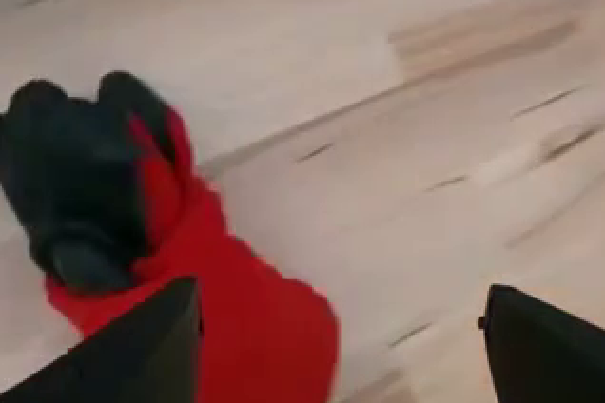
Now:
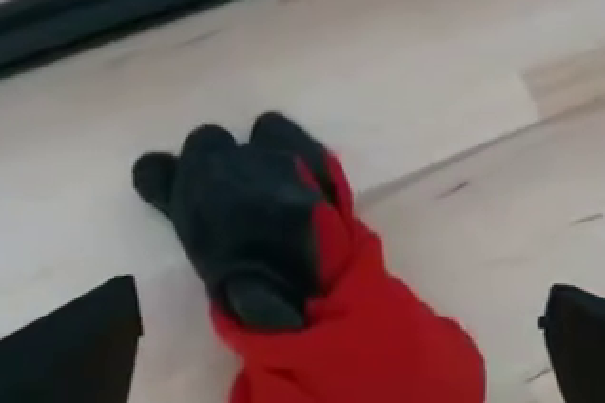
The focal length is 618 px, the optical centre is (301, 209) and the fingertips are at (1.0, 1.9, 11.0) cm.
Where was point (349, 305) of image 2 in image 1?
[177, 264]
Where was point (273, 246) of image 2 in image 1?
[101, 206]
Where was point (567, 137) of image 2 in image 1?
[432, 100]
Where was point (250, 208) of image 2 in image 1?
[69, 161]
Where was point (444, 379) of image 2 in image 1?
[293, 343]
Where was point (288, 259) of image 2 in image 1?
[117, 219]
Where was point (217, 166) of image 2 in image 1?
[45, 123]
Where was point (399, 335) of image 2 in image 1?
[241, 297]
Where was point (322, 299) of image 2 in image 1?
[149, 259]
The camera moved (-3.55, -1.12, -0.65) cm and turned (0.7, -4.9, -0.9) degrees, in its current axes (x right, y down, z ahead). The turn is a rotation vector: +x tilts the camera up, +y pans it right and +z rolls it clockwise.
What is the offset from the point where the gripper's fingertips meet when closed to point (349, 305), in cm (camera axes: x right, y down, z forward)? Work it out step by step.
Match in image 1: (177, 264)
Lens distortion: small
Corrected for the turn = (177, 264) rotated by (-0.7, 4.9, 0.9) degrees = (230, 269)
Shift in x = 230 - 349 = -119 px
Pixels from centre = 230 - 301 = -71 px
Depth = (focal length * move right - pixels from centre * move ahead) / shift = (618 * (-3.55) - (-71) * (-0.65)) / (-119) = (-2193.9 - 46.15) / (-119) = -2240.05 / (-119) = 18.8 cm
Right of the camera = (x - centre x) * depth / focal length = (349 - 301) * 18.8 / 618 = 1.5 cm
Down from the camera = (y - centre y) * depth / focal length = (305 - 209) * 18.8 / 618 = 2.9 cm
Offset = (right, down, depth) - fingertips = (1.5, 2.9, 18.8) - (1.0, 1.9, 11.0) = (0.5, 1.0, 7.8) cm
Between the fingers? no
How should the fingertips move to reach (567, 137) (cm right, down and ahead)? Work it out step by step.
Match in image 1: (432, 100)
Lens distortion: small
Corrected for the turn = (432, 100) rotated by (-0.7, 4.9, 0.9) degrees = (490, 108)
Shift in x = 490 - 567 = -77 px
Pixels from centre = 490 - 301 = 189 px
Depth = (focal length * move right - pixels from centre * move ahead) / shift = (618 * (-3.55) - 189 * (-0.65)) / (-77) = (-2193.9 - (-122.85)) / (-77) = -2071.05 / (-77) = 26.9 cm
Right of the camera = (x - centre x) * depth / focal length = (567 - 301) * 26.9 / 618 = 11.6 cm
Down from the camera = (y - centre y) * depth / focal length = (137 - 209) * 26.9 / 618 = -3.1 cm
Offset = (right, down, depth) - fingertips = (11.6, -3.1, 26.9) - (1.0, 1.9, 11.0) = (10.6, -5.0, 15.9) cm
Between the fingers? no
